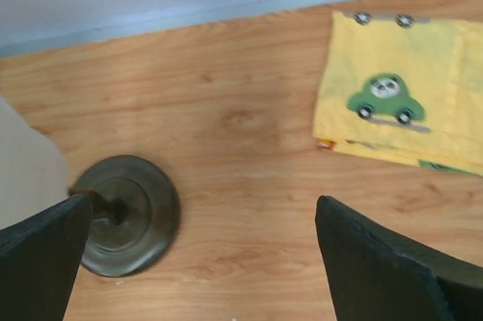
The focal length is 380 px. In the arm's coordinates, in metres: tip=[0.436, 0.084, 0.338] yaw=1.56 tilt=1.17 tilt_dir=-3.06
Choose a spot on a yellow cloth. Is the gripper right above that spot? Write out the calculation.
Yellow cloth: pixel (454, 80)
Spot straight below the gripper: (266, 249)
Error right in the image: about 0.229 m
Error up in the image: about 0.192 m
Image right, in the arm's axes = (cos(yaw), sin(yaw)) = (cos(1.56), sin(1.56)) = (0.011, 1.000)
Image up, in the arm's axes = (-sin(yaw), cos(yaw)) = (-1.000, 0.011)
Move = error right * image right + error up * image up = 0.229 * (0.011, 1.000) + 0.192 * (-1.000, 0.011) = (-0.189, 0.231) m
Target = tip + move = (0.436, 0.084) + (-0.189, 0.231) = (0.247, 0.315) m
Length of the move = sqrt((-0.189)^2 + 0.231^2) = 0.298 m
Lined up (within 0.02 m)? 0.298 >= 0.02, so no
